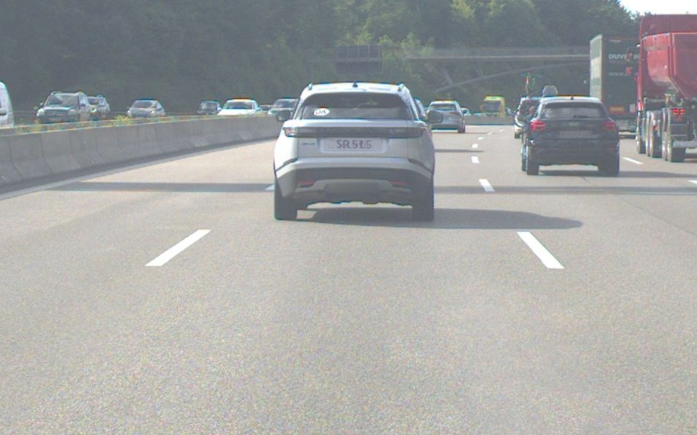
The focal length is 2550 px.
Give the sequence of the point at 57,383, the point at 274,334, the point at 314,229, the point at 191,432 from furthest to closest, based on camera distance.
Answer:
the point at 314,229 > the point at 274,334 > the point at 57,383 > the point at 191,432

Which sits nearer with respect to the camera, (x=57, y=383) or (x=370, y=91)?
(x=57, y=383)

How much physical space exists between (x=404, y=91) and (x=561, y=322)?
11967mm

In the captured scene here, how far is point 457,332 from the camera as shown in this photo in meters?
16.4

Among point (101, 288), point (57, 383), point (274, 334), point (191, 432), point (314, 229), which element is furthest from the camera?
point (314, 229)

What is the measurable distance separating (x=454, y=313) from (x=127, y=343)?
3.02 meters

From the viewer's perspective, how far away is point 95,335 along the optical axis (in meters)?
16.0

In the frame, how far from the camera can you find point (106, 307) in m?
18.0

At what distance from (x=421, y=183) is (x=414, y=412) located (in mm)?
16354

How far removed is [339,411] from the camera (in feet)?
40.3

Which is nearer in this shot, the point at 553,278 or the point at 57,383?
the point at 57,383

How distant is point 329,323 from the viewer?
668 inches

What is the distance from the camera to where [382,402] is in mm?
12578

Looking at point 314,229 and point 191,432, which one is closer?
point 191,432

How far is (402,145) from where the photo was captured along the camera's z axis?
28376 mm

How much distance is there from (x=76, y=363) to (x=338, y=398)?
7.09 ft

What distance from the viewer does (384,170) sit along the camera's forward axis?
93.1 feet

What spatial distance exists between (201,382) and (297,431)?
1951 mm

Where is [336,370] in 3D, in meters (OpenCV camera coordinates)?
(-0.07, 0.84, 14.22)

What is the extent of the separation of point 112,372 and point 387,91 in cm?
1497

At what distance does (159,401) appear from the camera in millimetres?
12643

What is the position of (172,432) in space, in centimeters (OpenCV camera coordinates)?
(-79, 96, 1153)

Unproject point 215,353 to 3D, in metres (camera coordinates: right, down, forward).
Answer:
(-0.78, 0.78, 14.93)
